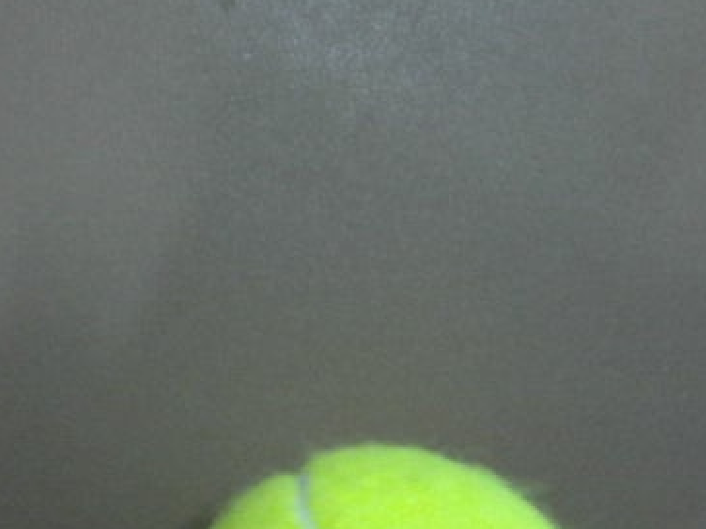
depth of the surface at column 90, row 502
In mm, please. 168 millimeters.
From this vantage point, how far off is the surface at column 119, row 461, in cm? 16.9 centimeters.
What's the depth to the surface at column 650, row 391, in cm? 18.9 centimeters.
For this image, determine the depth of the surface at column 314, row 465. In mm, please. 143 millimeters.
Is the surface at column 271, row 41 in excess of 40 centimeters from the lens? No.
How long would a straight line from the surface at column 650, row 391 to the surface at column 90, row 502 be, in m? 0.112 meters.
